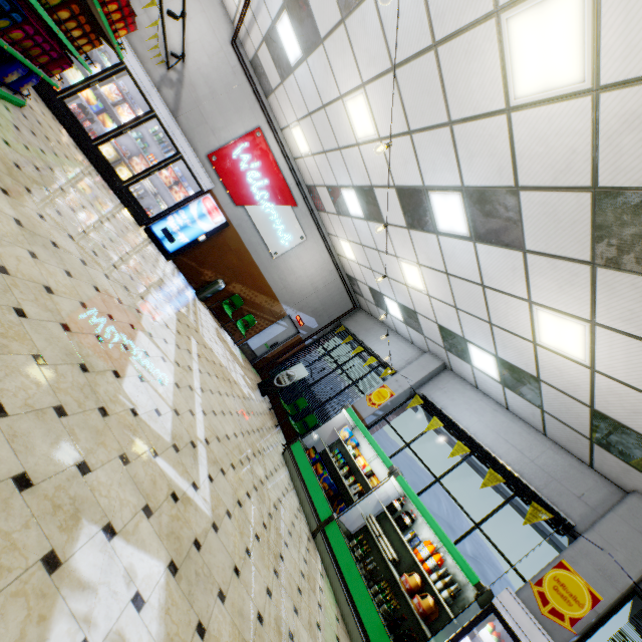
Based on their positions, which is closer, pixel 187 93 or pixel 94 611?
pixel 94 611

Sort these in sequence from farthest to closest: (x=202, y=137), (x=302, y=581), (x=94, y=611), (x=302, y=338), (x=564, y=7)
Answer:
(x=302, y=338) > (x=202, y=137) > (x=302, y=581) > (x=564, y=7) > (x=94, y=611)

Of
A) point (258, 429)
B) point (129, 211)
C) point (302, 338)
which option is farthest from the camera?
point (302, 338)

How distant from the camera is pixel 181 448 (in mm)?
3518

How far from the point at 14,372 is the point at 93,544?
1.20m

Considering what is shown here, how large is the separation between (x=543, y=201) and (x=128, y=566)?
5145 millimetres

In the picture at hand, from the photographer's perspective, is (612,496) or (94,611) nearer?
(94,611)

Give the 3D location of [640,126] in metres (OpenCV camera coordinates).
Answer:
(2.66, -1.61, 2.67)

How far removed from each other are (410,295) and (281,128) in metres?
6.43

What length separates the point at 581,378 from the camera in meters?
4.86

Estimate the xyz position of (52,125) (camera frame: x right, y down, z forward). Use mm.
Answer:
(-5571, -4051, 6664)

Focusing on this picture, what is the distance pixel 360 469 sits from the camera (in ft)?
23.2

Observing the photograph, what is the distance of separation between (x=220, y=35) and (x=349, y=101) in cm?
544

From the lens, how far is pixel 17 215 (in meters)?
3.30

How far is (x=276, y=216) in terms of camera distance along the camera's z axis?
10.8 metres

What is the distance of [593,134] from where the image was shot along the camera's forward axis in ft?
9.80

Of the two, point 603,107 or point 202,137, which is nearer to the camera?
point 603,107

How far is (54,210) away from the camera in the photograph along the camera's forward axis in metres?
4.23

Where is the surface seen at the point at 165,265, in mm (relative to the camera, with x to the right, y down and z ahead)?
(-4237, -1512, 8719)

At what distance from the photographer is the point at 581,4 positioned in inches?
101

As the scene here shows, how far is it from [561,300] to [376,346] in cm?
702

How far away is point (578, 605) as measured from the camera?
4535 mm

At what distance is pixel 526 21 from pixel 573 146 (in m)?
1.22
